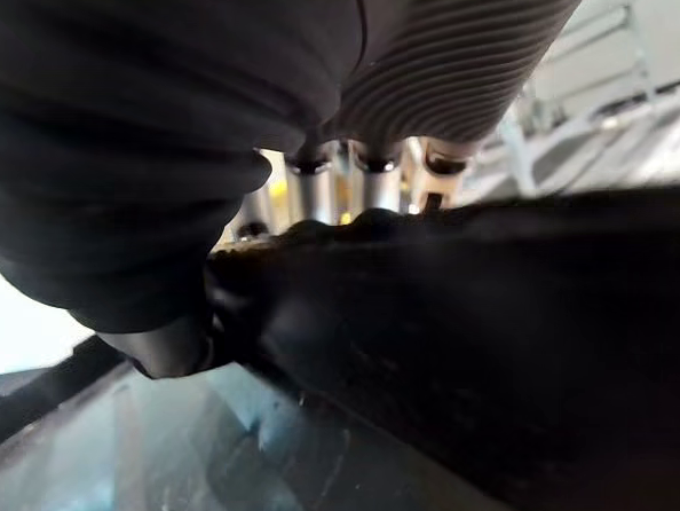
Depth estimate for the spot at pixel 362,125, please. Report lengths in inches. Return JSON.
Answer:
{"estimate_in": 3.3}
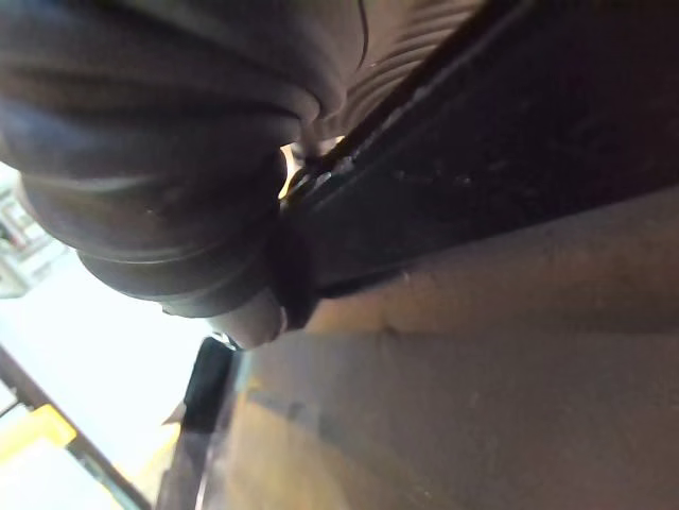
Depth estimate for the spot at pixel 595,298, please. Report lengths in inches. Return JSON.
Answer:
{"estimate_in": 1.7}
